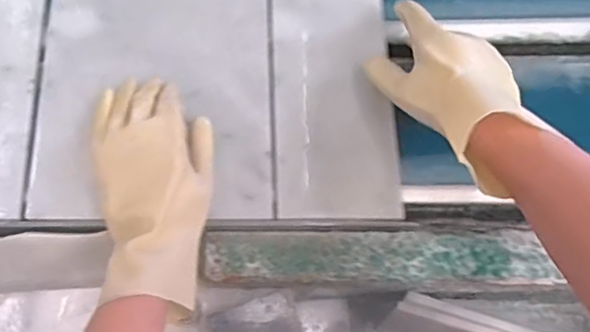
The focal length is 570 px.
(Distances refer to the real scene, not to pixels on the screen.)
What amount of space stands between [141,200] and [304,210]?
0.135m

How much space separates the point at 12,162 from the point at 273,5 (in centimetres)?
27.1

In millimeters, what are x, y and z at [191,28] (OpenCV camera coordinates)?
(-94, -125, 510)

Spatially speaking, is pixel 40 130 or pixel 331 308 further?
pixel 331 308

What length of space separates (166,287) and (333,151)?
7.17 inches

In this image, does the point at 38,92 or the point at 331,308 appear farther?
the point at 331,308

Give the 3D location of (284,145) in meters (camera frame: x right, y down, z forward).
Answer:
(-0.010, -0.017, 0.480)

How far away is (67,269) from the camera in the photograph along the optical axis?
463 millimetres

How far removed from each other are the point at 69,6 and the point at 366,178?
312 mm

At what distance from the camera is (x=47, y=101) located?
1.557 ft

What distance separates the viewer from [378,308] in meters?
0.779

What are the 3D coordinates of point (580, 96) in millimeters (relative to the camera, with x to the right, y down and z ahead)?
(243, -60, 527)

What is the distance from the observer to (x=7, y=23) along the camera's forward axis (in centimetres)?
49.7

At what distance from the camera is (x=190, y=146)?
1.452 feet

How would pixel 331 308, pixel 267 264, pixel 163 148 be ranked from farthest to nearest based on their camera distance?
pixel 331 308
pixel 267 264
pixel 163 148

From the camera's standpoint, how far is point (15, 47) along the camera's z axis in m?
0.490

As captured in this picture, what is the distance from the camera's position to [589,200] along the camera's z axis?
1.035ft

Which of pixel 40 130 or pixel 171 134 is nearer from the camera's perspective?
pixel 171 134

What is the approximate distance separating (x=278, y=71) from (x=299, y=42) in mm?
34

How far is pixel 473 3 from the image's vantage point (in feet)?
1.791

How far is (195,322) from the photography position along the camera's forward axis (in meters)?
0.496

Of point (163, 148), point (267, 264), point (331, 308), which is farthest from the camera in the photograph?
point (331, 308)

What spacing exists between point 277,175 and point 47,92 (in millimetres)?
215
